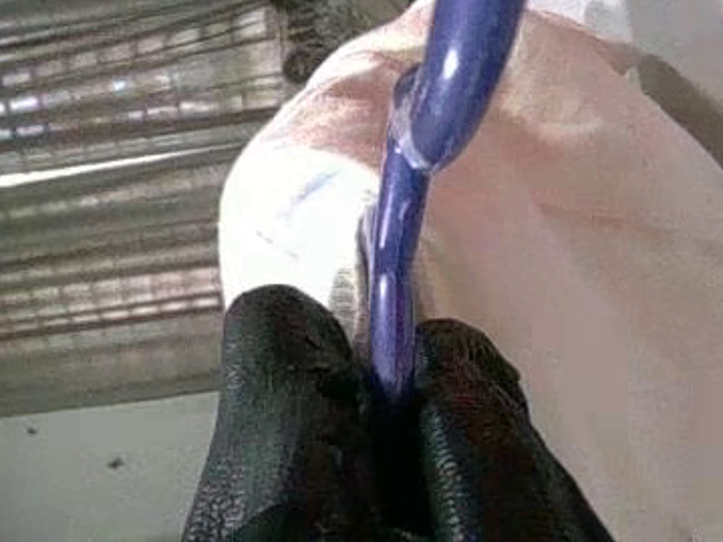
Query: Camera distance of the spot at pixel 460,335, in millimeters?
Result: around 87 mm
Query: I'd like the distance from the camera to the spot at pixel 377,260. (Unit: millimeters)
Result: around 81 mm
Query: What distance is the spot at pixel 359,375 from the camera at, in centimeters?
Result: around 8.0 cm
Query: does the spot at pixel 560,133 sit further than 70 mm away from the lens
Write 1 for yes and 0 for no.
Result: 1
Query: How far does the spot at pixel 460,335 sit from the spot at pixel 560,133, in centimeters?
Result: around 10.7 cm
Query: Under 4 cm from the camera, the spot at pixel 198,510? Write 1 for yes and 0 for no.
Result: 0
